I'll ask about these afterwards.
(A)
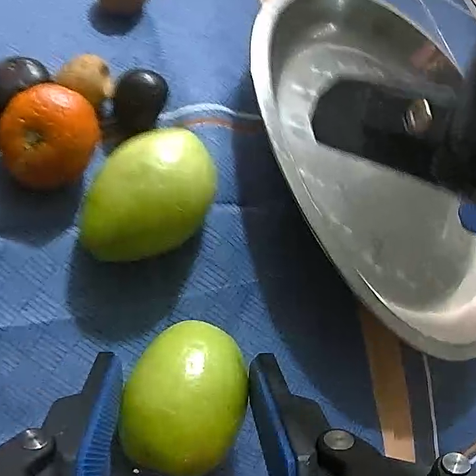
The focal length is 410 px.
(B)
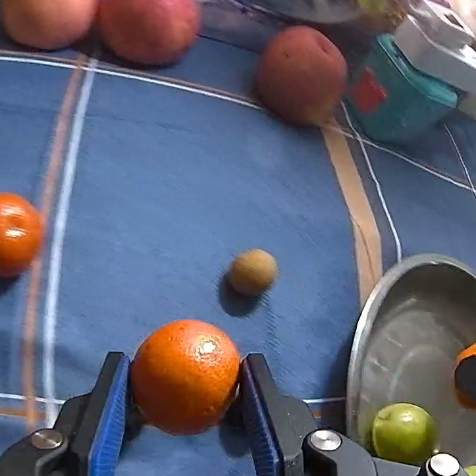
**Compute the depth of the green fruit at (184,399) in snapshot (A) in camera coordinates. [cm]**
It's 10 centimeters away.

